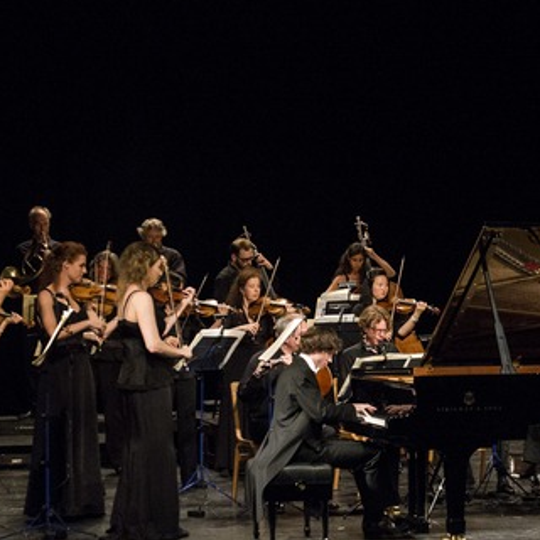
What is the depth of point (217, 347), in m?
8.449
